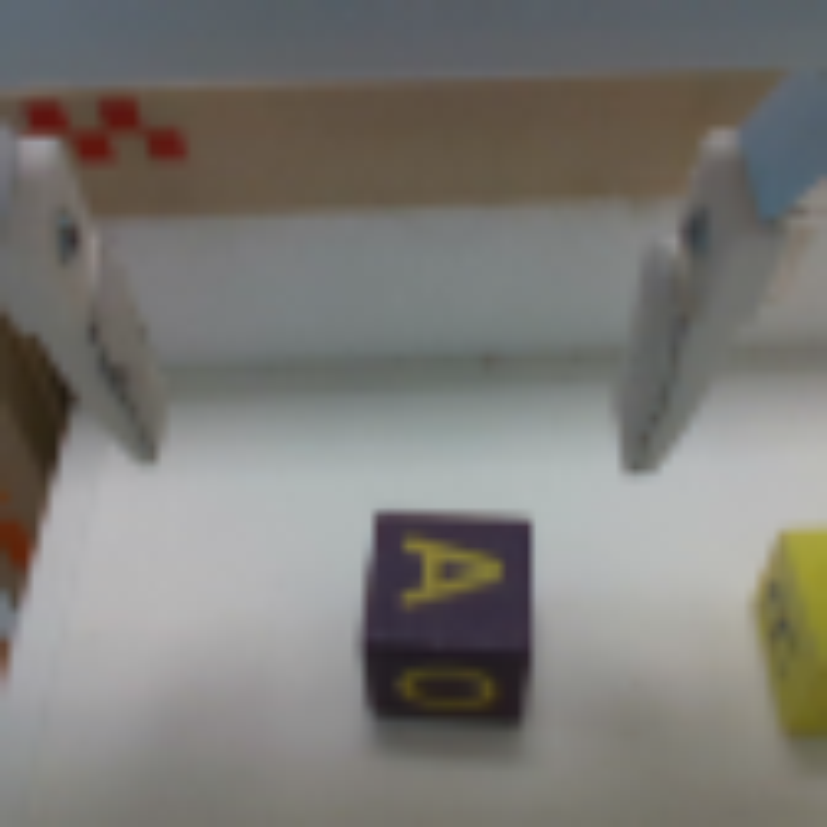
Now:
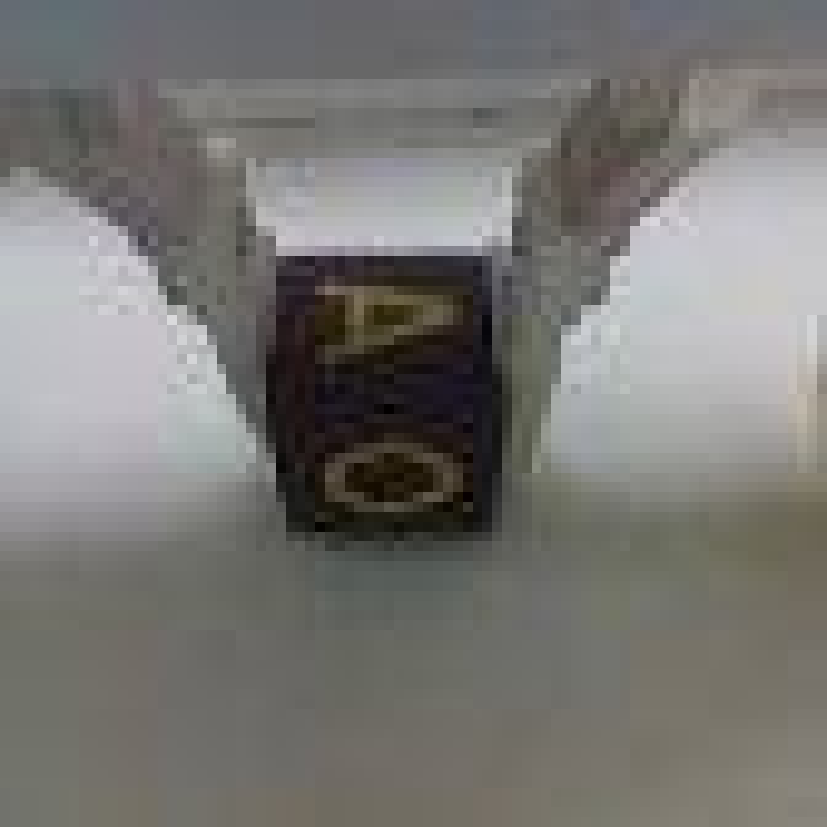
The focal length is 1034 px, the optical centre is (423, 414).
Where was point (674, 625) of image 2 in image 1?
[646, 805]
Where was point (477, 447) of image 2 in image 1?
[500, 671]
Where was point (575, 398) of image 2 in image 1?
[571, 610]
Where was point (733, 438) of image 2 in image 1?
[691, 647]
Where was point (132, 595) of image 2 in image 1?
[237, 778]
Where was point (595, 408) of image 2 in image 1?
[586, 619]
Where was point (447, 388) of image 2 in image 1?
[480, 634]
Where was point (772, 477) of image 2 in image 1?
[721, 681]
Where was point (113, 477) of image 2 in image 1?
[215, 676]
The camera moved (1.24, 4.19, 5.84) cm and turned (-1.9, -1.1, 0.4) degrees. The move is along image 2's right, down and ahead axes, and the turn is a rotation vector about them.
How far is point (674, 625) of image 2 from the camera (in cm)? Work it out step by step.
In image 1: (646, 805)
Lens distortion: small
With the camera's turn undone = (646, 805) rotated by (1.9, 1.1, -0.4) degrees = (667, 766)
Shift in y = 766 - 625 = 141 px
Pixels from centre = 766 - 414 = 352 px
Depth = (focal length * move down - pixels from centre * move ahead) / shift = (1034 * 4.19 - 352 * 5.84) / 141 = (4332.46 - 2055.68) / 141 = 2276.78 / 141 = 16.1 cm
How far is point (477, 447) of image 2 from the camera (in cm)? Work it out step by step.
In image 1: (500, 671)
Lens distortion: small
With the camera's turn undone = (500, 671) rotated by (1.9, 1.1, -0.4) degrees = (521, 635)
Shift in y = 635 - 447 = 188 px
Pixels from centre = 635 - 414 = 221 px
Depth = (focal length * move down - pixels from centre * move ahead) / shift = (1034 * 4.19 - 221 * 5.84) / 188 = (4332.46 - 1290.64) / 188 = 3041.82 / 188 = 16.2 cm
